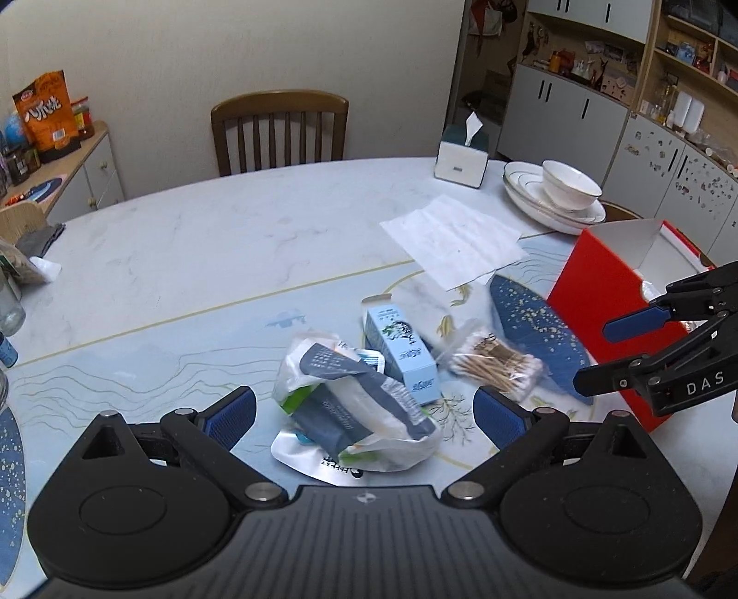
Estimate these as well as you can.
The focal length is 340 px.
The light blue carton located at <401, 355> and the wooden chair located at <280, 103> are 0.959 metres apart.
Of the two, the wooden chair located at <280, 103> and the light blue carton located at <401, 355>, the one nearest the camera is the light blue carton.
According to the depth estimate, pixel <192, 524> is 0.045 metres from the camera.
